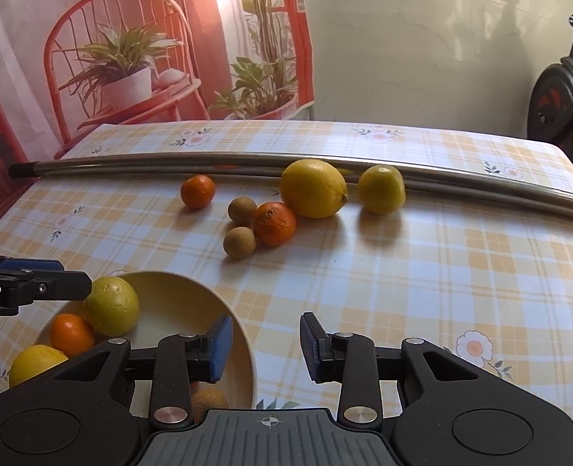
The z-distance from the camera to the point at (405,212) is 302 millimeters.
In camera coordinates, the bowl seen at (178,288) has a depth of 237 millimeters.
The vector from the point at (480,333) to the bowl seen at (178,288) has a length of 235 millimeters.
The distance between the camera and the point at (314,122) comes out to 472 millimeters.
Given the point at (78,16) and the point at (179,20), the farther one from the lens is the point at (179,20).
